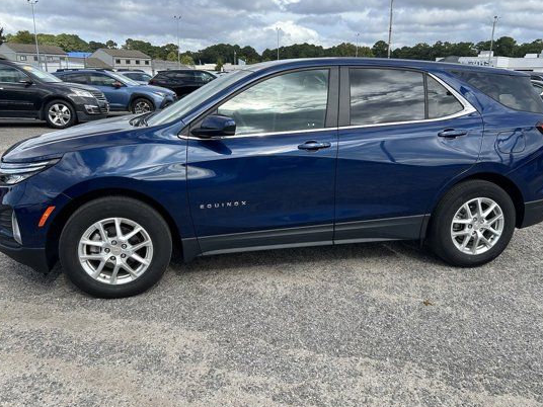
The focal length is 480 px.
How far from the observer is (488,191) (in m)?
3.92

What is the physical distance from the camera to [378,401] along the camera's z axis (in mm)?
2487

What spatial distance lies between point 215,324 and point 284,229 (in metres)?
0.88

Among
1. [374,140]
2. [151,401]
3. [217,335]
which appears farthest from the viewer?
[374,140]

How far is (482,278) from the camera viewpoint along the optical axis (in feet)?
12.8

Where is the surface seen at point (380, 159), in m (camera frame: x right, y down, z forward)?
(0.84, -0.34, 3.65)

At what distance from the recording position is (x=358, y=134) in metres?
3.65

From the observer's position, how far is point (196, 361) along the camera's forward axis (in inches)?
111

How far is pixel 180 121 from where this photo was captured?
3460mm

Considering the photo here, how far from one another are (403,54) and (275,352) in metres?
77.6

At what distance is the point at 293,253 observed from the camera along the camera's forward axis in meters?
4.37

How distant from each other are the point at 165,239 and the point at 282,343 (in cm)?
113

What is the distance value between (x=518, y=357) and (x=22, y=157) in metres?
3.50

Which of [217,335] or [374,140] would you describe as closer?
[217,335]

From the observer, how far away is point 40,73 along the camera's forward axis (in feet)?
40.7

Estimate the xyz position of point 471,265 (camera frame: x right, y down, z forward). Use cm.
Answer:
(172, 53, 407)

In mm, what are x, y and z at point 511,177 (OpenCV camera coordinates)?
(2012, -217, 3950)

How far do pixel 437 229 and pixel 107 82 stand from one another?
14.0m

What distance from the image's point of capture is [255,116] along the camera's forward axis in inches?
140

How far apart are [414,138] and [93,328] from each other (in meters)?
2.71

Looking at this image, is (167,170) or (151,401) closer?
(151,401)

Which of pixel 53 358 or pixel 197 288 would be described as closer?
pixel 53 358

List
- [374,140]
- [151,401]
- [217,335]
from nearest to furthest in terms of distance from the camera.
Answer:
1. [151,401]
2. [217,335]
3. [374,140]
